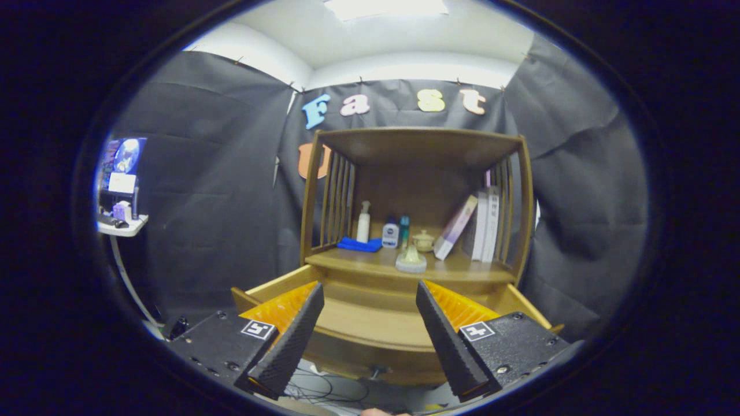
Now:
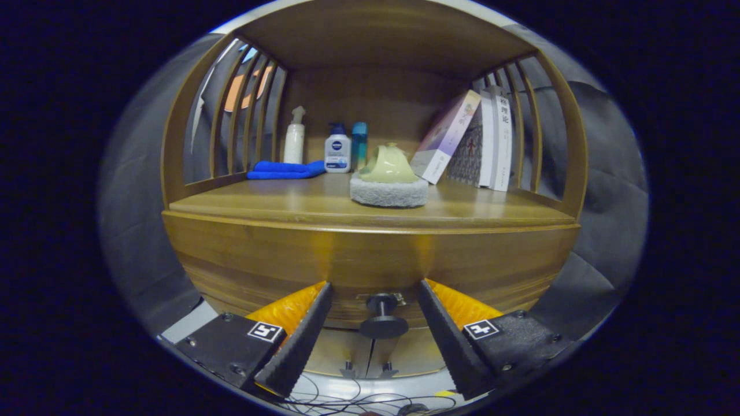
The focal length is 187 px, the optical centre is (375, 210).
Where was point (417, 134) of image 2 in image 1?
[441, 223]
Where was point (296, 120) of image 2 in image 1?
[364, 210]
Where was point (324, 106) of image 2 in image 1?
[382, 200]
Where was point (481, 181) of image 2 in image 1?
[473, 257]
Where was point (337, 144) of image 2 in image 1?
[390, 230]
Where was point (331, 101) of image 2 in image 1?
[387, 197]
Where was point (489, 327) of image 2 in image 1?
on the gripper
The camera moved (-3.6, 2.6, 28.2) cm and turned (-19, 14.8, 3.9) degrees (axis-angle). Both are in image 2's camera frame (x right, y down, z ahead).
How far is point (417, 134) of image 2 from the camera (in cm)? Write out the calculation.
Match in image 1: (441, 223)
Lens distortion: too large to triangulate
Depth ≈ 43.4 cm
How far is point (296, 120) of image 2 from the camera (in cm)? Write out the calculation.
Match in image 1: (364, 210)
Lens distortion: too large to triangulate
Depth ≈ 37.6 cm
